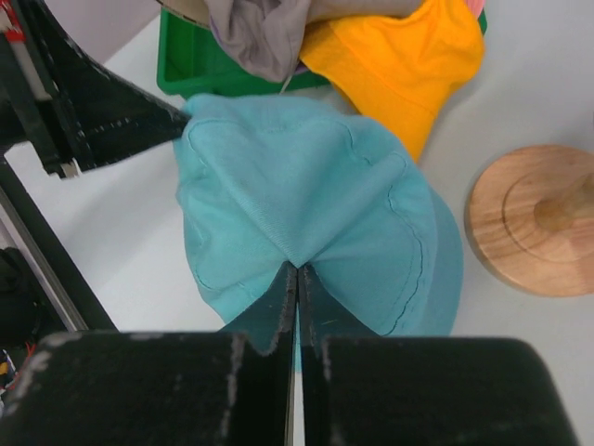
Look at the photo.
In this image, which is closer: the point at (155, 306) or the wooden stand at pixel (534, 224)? The wooden stand at pixel (534, 224) is closest.
